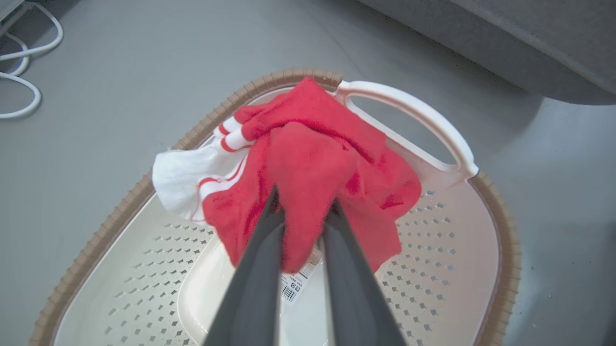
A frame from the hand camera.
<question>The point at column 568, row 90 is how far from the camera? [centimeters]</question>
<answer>About 25.7 cm</answer>
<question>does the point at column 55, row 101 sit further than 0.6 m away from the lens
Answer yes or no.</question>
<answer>No</answer>
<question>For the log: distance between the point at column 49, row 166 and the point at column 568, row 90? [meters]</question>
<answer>About 0.674 m</answer>
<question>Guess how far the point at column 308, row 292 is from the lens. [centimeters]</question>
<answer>About 26.1 cm</answer>
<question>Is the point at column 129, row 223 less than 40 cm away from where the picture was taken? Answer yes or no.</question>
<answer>Yes</answer>
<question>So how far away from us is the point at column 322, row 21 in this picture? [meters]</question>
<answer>About 0.392 m</answer>
